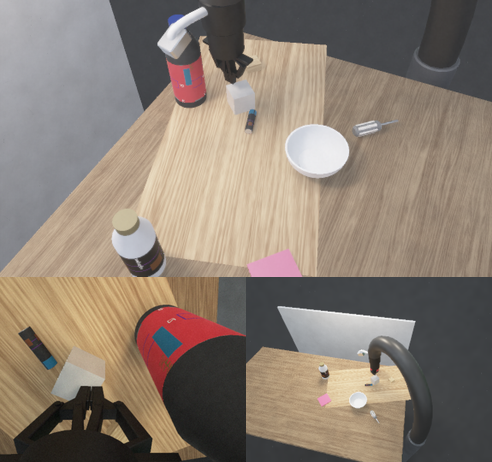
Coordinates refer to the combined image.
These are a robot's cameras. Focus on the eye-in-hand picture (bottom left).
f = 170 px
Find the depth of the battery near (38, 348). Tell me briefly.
0.177 metres, roughly.
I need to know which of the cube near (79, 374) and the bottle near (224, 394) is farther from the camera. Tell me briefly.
the cube
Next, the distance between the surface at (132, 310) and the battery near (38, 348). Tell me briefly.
0.109 metres or so.
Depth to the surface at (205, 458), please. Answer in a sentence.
That's 1.334 metres.
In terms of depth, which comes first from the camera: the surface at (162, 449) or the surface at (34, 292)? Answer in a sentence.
The surface at (34, 292) is nearer.
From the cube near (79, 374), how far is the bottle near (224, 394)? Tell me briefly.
Just about 0.126 metres.
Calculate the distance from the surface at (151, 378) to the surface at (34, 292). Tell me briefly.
roughly 0.165 metres
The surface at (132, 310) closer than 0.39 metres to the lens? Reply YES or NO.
YES.
